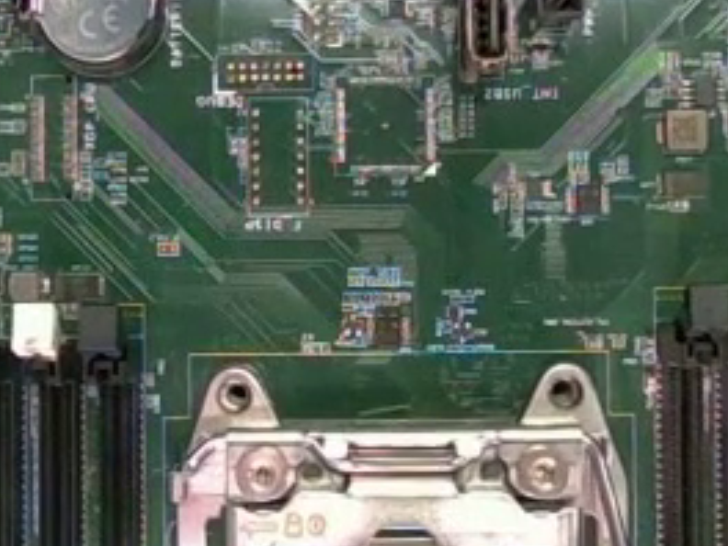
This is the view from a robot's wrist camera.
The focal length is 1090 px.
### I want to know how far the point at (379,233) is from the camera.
Around 18.6 centimeters

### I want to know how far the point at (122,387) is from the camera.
Around 18.2 centimeters

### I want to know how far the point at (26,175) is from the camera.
Around 18.6 centimeters

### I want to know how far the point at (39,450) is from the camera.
Around 18.2 centimeters

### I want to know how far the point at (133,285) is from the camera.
Around 18.6 centimeters

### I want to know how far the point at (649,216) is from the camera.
Around 18.6 centimeters

